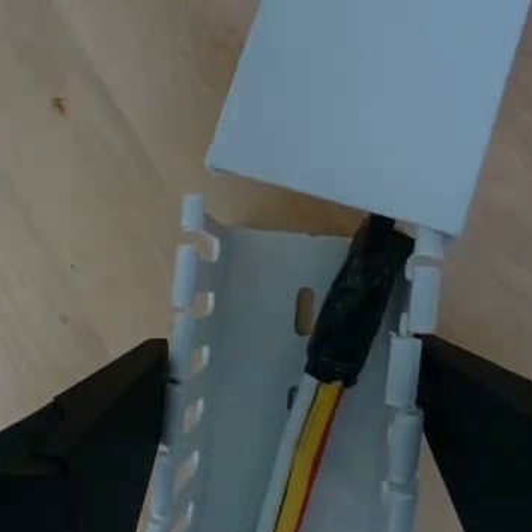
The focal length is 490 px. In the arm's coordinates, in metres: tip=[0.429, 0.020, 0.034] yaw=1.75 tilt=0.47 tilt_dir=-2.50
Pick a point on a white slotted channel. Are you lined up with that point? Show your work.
White slotted channel: pixel (254, 346)
Going straight down, the gripper lands at: (298, 352)
Gap right in the image ≈ -0.012 m
Gap up in the image ≈ 0.001 m
Image right, in the arm's axes = (cos(yaw), sin(yaw)) = (cos(1.75), sin(1.75)) = (-0.178, 0.984)
Image up, in the arm's axes = (-sin(yaw), cos(yaw)) = (-0.984, -0.178)
Move = gap right × image right + gap up × image up = -0.012 × (-0.178, 0.984) + 0.001 × (-0.984, -0.178) = (0.001, -0.012) m
Goal = tip + move = (0.429, 0.020) + (0.001, -0.012) = (0.430, 0.008) m
Length of the move = √(0.001² + (-0.012)²) = 0.012 m
Lined up (within 0.02 m)? 0.012 < 0.02, so yes
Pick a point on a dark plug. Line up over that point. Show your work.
Dark plug: pixel (350, 301)
Going straight down, the gripper lands at: (298, 352)
Gap right in the image ≈ 0.013 m
Gap up in the image ≈ 0.013 m
Image right, in the arm's axes = (cos(yaw), sin(yaw)) = (cos(1.75), sin(1.75)) = (-0.178, 0.984)
Image up, in the arm's axes = (-sin(yaw), cos(yaw)) = (-0.984, -0.178)
Move = gap right × image right + gap up × image up = 0.013 × (-0.178, 0.984) + 0.013 × (-0.984, -0.178) = (-0.015, 0.010) m
Goal = tip + move = (0.429, 0.020) + (-0.015, 0.010) = (0.414, 0.030) m
Length of the move = √((-0.015)² + 0.010²) = 0.018 m
Lined up before the move (within 0.02 m)? 0.018 < 0.02, so yes
